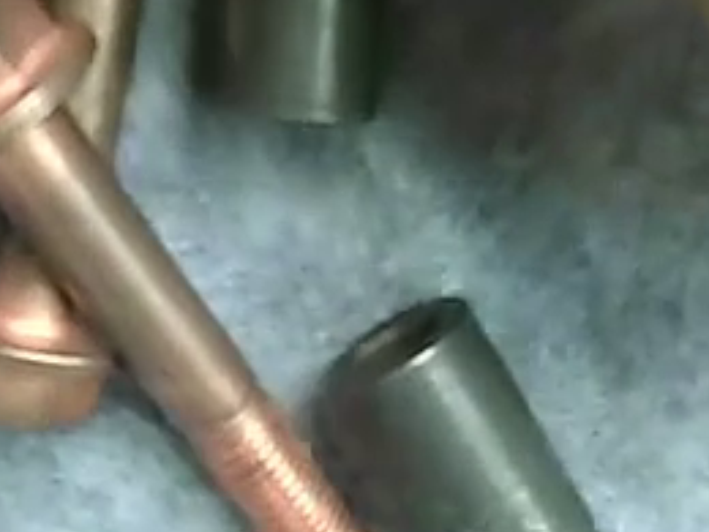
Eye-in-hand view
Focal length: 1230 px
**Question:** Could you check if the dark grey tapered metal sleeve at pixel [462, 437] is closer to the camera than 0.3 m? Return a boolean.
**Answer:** True

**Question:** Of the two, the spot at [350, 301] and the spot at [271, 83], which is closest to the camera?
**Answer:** spot at [271, 83]

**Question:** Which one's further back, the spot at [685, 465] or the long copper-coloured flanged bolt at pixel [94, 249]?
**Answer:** spot at [685, 465]

